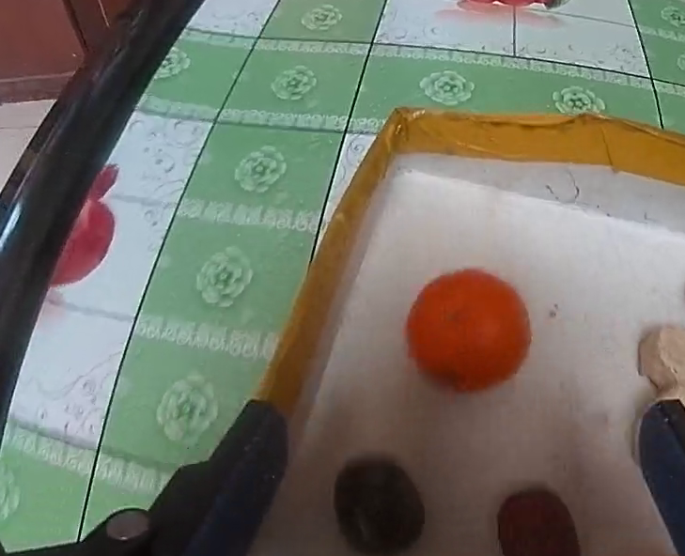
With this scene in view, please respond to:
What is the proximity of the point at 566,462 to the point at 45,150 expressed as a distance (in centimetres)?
24.4

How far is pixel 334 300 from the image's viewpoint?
175 millimetres

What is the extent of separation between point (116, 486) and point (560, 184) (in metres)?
0.181

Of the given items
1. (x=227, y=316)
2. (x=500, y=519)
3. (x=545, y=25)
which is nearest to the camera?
(x=500, y=519)

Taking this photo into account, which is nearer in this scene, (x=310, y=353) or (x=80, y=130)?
(x=310, y=353)

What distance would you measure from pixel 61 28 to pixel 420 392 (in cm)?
141.1

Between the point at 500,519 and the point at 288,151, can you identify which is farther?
the point at 288,151

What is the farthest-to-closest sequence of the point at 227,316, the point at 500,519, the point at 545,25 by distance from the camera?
the point at 545,25, the point at 227,316, the point at 500,519

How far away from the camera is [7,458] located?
171 millimetres

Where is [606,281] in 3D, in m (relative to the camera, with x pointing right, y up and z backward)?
(0.090, -0.002, -0.183)

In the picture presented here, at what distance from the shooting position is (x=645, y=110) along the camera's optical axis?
225mm

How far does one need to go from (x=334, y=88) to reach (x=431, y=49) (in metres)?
0.052

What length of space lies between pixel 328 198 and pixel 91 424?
11.8 cm

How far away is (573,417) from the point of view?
16.2 centimetres

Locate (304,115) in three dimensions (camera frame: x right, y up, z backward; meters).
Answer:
(-0.017, 0.068, -0.238)

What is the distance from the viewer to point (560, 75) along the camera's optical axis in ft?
0.784

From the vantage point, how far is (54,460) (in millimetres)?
170

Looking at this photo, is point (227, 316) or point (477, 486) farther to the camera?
point (227, 316)

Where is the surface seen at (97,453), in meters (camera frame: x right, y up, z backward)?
(-0.082, -0.056, -0.171)

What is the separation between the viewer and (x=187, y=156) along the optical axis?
23.1 centimetres

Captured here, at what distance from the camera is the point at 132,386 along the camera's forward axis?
7.17 inches

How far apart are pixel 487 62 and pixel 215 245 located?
0.147 metres

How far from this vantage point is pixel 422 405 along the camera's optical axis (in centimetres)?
16.9
